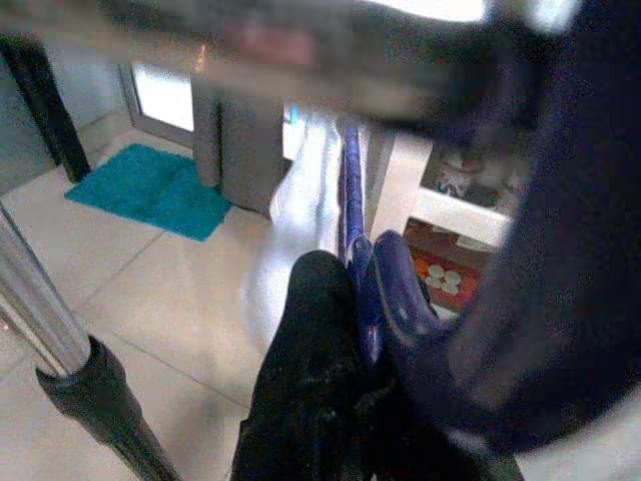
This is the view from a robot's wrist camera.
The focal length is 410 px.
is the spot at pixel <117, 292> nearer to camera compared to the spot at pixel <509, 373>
No

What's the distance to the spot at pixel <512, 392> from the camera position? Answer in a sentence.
Measured from the camera, the spot at pixel <512, 392> is 0.060 m away.

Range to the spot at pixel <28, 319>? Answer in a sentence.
In camera coordinates, the spot at pixel <28, 319> has a depth of 0.172 m.

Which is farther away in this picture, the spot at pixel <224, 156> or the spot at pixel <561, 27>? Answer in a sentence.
Seen from the camera, of the spot at pixel <224, 156> and the spot at pixel <561, 27> the further one is the spot at pixel <224, 156>.

